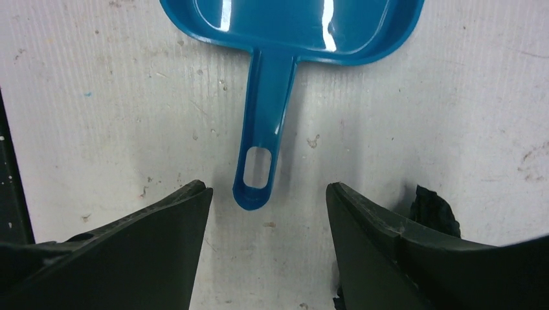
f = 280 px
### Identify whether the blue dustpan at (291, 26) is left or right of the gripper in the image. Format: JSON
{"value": "right"}

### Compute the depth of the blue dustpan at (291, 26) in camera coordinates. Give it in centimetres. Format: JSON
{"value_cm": 14.4}

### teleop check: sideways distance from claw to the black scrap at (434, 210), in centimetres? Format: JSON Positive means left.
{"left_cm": -8.6}

